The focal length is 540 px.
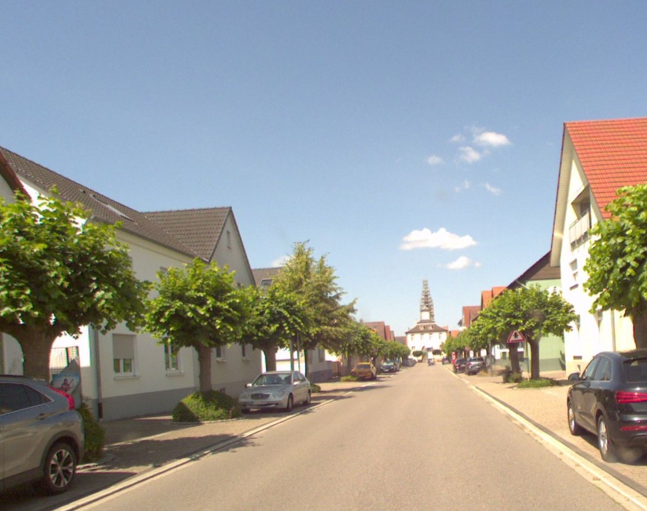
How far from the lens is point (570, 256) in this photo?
2799 centimetres

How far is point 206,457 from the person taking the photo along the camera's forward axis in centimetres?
1013

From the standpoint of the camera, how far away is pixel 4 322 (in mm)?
10203

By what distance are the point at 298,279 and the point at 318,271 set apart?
4.91ft

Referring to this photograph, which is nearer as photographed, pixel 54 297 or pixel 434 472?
pixel 434 472

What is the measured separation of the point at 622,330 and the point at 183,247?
19.4 meters

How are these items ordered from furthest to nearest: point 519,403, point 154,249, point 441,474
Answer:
1. point 154,249
2. point 519,403
3. point 441,474

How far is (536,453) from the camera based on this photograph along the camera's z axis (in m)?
7.90

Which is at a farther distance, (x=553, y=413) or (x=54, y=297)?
(x=553, y=413)

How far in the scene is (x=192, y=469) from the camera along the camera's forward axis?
8.96 metres

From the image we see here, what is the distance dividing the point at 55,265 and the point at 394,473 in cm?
630

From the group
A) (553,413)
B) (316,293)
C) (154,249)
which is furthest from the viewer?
(316,293)

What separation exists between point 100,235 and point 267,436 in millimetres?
5477

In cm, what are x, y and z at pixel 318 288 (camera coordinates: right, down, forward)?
(-10, 179, 3008)

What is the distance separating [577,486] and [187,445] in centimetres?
854

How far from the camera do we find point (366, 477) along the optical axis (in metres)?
6.79

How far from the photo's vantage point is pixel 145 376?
67.1 feet

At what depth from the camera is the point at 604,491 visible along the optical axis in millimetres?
5352

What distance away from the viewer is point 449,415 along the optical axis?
1381cm

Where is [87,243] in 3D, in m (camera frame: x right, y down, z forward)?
(-3.74, -0.09, 9.93)

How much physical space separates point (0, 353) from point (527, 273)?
36.3 meters

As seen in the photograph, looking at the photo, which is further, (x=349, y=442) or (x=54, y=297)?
(x=349, y=442)

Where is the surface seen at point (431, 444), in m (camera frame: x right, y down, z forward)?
(1.94, 3.35, 9.31)
